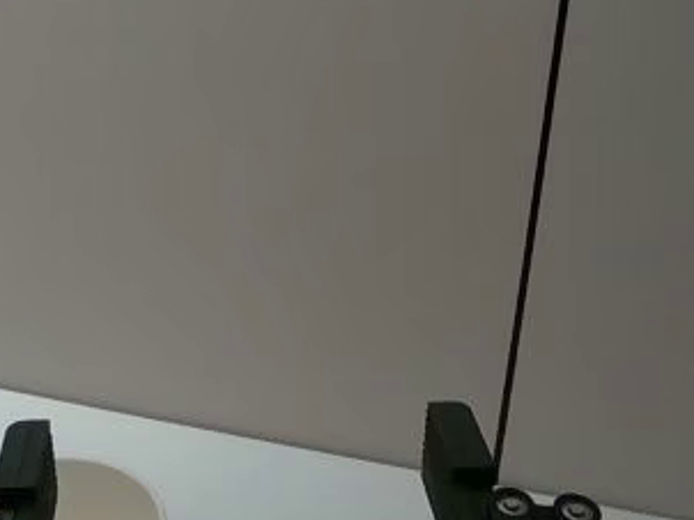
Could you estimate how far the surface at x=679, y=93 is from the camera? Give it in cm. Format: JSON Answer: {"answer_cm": 52.1}
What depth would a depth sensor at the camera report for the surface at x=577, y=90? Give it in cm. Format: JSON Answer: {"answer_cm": 52.8}
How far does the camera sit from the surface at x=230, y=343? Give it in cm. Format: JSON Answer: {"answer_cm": 62.1}
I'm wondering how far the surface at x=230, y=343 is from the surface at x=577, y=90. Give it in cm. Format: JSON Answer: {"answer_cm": 27.7}
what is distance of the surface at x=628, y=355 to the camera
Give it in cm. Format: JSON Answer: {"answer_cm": 58.5}
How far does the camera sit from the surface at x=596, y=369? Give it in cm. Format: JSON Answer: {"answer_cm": 59.1}
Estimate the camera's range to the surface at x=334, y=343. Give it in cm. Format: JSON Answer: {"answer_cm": 61.0}
